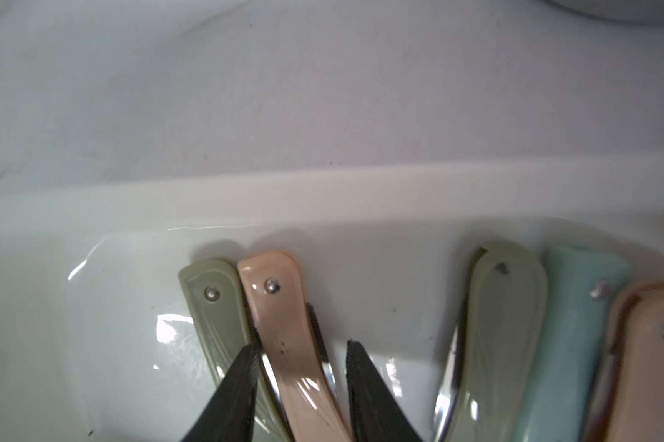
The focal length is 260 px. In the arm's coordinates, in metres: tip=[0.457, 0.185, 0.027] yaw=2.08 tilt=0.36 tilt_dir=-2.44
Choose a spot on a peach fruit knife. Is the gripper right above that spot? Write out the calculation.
Peach fruit knife: at (285, 324)
Spot straight below the gripper: (304, 359)
Gap right in the image ≈ -0.007 m
Gap up in the image ≈ 0.013 m
Image right, in the arm's axes = (cos(yaw), sin(yaw)) = (cos(2.08), sin(2.08)) = (-0.487, 0.873)
Image up, in the arm's axes = (-sin(yaw), cos(yaw)) = (-0.873, -0.487)
Move = gap right × image right + gap up × image up = -0.007 × (-0.487, 0.873) + 0.013 × (-0.873, -0.487) = (-0.008, -0.012) m
Goal = tip + move = (0.457, 0.185) + (-0.008, -0.012) = (0.449, 0.173) m
Length of the move = √((-0.008)² + (-0.012)²) = 0.014 m
Lined up (within 0.02 m)? 0.014 < 0.02, so yes
